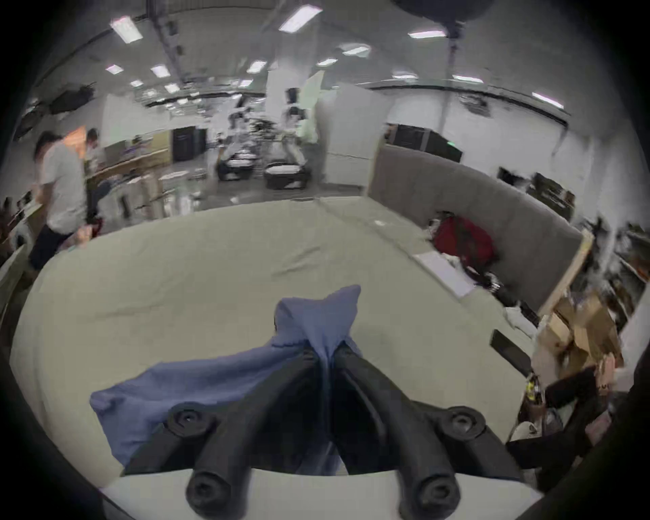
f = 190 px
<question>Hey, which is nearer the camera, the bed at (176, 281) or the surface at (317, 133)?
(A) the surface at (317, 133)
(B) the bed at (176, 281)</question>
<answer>B</answer>
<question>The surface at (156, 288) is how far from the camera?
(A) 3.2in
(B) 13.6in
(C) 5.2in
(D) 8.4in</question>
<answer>B</answer>
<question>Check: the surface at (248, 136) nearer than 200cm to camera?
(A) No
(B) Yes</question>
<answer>A</answer>
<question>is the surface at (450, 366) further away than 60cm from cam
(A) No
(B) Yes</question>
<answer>A</answer>
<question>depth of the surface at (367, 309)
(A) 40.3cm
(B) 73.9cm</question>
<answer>A</answer>
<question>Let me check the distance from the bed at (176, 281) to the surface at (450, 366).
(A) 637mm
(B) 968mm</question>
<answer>A</answer>
